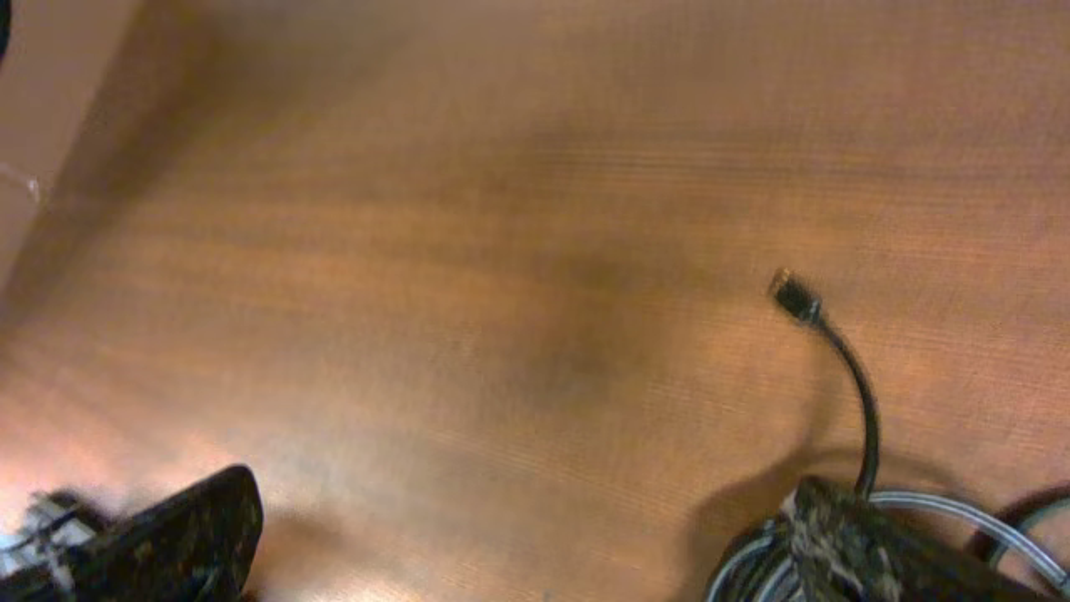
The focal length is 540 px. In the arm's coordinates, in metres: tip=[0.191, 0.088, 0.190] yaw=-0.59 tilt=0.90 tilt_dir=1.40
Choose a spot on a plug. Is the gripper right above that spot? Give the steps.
Plug: pixel (796, 298)
Where the gripper would land: (716, 507)
Error right in the picture ≈ 0.050 m
Error up in the picture ≈ 0.100 m
Picture right, in the arm's axes = (cos(yaw), sin(yaw)) = (cos(-0.59), sin(-0.59)) = (0.831, -0.556)
Picture up, in the arm's axes = (-sin(yaw), cos(yaw)) = (0.556, 0.831)
Move = error right × picture right + error up × picture up = 0.050 × (0.831, -0.556) + 0.100 × (0.556, 0.831) = (0.097, 0.055) m
Target = tip + move = (0.191, 0.088) + (0.097, 0.055) = (0.288, 0.143) m
Length of the move = √(0.097² + 0.055²) = 0.112 m
Lined up (within 0.02 m)? 0.112 ≥ 0.02, so no
